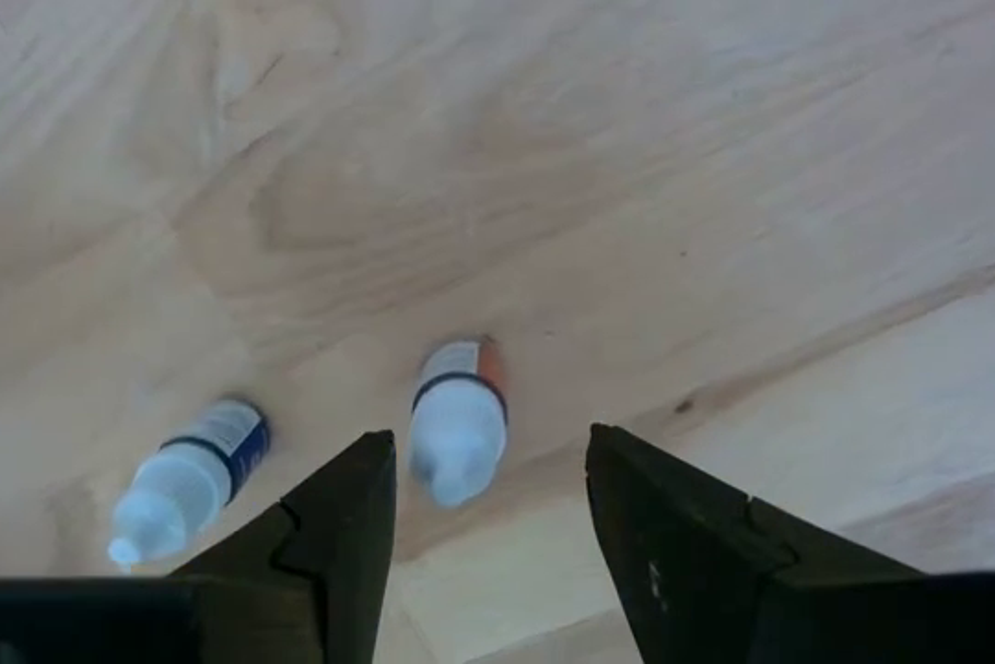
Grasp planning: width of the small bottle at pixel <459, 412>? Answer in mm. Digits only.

17

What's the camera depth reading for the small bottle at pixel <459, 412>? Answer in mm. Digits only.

105

